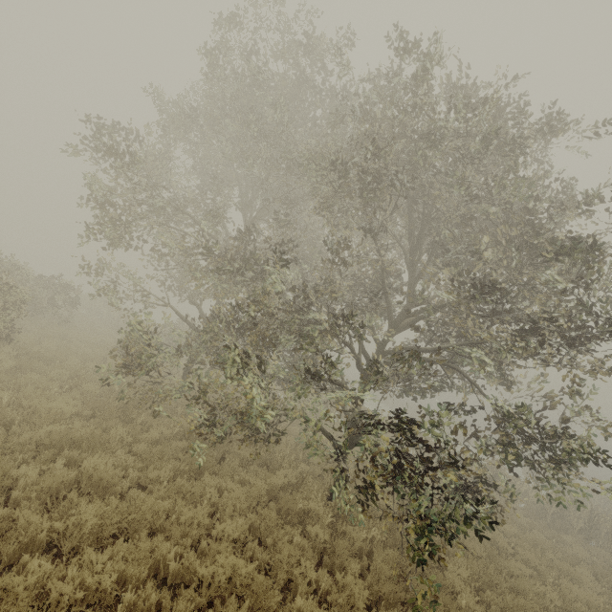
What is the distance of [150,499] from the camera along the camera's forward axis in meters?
5.54

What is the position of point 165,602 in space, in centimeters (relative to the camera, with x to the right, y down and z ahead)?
(-188, 399, 411)

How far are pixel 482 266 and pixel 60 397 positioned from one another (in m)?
11.8

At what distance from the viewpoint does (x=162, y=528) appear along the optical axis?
5723mm

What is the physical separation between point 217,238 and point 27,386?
7.92m

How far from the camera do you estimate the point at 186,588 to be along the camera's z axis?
489 centimetres

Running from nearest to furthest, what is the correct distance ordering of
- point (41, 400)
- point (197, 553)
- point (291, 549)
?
point (197, 553) → point (291, 549) → point (41, 400)

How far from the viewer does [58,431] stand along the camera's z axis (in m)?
7.04

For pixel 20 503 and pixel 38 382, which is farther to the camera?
pixel 38 382

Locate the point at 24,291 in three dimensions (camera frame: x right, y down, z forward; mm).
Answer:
(-10720, -564, 11648)

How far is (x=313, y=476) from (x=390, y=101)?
11.2 meters

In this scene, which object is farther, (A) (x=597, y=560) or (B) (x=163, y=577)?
(A) (x=597, y=560)

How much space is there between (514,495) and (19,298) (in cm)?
1778

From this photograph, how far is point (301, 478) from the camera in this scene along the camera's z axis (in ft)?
28.7

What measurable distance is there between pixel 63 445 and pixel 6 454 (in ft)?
3.05

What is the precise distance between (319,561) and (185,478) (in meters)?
3.50

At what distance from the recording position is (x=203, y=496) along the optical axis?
23.5ft

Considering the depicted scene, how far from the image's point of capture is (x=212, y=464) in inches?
340

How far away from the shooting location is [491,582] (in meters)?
7.82

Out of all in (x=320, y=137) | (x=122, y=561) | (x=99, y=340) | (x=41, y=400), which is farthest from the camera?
(x=99, y=340)

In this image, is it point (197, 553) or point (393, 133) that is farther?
point (393, 133)

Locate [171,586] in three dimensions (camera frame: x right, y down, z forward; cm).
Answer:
(-212, 442, 482)

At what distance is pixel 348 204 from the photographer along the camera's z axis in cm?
1068
